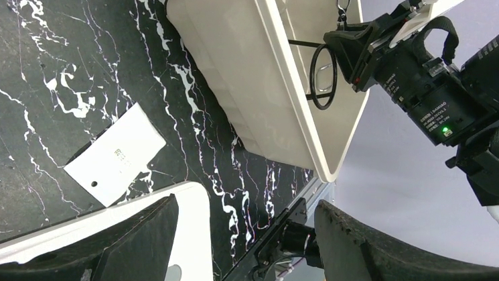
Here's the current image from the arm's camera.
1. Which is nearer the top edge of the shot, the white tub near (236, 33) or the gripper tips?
The white tub near (236, 33)
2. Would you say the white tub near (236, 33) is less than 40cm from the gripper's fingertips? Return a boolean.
True
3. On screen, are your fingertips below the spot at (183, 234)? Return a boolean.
False
